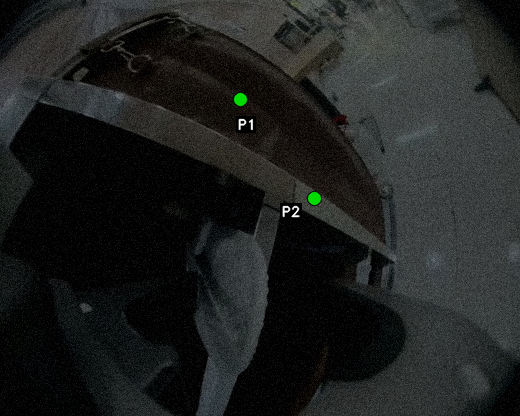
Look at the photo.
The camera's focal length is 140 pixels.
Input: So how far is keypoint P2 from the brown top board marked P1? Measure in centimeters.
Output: 15.6 centimeters.
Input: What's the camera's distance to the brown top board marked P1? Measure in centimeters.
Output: 15.1 centimeters.
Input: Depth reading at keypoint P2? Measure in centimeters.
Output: 13.3 centimeters.
